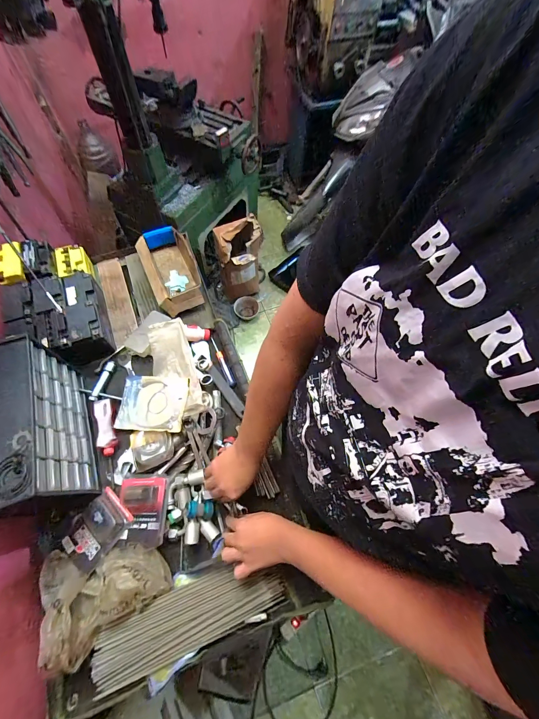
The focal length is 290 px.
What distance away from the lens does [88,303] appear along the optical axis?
2.243 feet

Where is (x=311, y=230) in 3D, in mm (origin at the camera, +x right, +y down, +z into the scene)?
(233, -762, 1736)

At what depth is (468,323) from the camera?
0.640 ft

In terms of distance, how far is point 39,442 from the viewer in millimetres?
464

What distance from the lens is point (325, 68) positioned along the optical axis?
4.363 ft

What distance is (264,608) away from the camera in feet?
1.699

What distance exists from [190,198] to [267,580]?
4.569 feet

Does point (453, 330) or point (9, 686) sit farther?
point (9, 686)

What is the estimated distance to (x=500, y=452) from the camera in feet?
0.624

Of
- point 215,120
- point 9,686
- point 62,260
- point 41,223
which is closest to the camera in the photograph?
point 9,686

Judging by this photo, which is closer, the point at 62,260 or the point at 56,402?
the point at 56,402

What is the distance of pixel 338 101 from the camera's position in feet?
4.895

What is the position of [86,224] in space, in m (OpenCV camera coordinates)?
(-0.944, -0.692, 1.416)

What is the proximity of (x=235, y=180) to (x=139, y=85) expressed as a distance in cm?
49.3

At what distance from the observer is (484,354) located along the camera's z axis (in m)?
0.191

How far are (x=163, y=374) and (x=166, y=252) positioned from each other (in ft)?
1.368

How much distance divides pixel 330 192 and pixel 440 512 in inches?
61.81

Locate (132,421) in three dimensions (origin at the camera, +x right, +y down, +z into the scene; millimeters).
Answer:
(-321, 141, 645)

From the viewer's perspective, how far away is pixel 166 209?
1.253m

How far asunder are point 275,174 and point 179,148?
930 mm

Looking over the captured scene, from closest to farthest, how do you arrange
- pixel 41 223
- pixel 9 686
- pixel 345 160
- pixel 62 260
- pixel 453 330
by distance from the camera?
pixel 453 330
pixel 9 686
pixel 62 260
pixel 41 223
pixel 345 160

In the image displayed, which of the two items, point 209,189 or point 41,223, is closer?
point 41,223

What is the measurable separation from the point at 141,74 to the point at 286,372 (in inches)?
55.42
